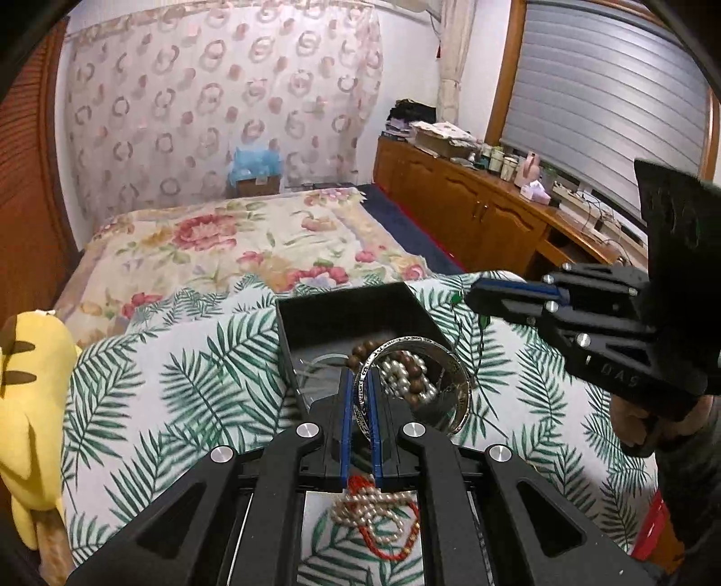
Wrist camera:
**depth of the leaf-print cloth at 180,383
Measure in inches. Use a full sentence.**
In camera coordinates, the leaf-print cloth at 180,383 has a depth of 8.2 in.

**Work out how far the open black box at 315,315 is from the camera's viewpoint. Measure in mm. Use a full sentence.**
The range from the camera to the open black box at 315,315 is 252 mm.

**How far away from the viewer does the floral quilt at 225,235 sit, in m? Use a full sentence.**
From where the picture was taken, the floral quilt at 225,235 is about 0.921 m away.

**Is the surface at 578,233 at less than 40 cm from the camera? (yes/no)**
no

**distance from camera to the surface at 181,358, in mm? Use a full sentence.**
From the viewpoint of this photo, the surface at 181,358 is 228 mm away.

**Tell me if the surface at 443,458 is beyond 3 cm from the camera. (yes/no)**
yes

